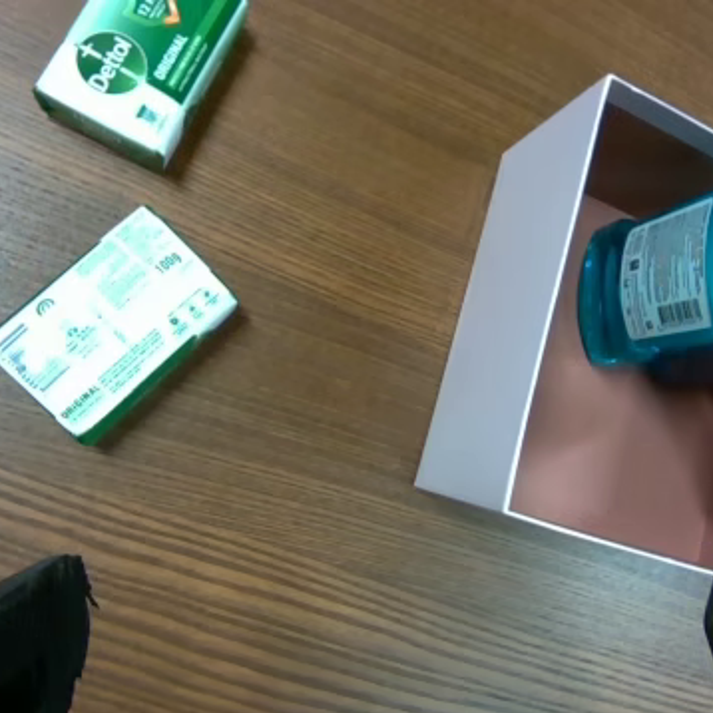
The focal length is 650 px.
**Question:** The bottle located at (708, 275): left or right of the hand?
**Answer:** Right.

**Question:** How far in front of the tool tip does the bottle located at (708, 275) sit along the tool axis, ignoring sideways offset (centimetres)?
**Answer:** 19.0cm.

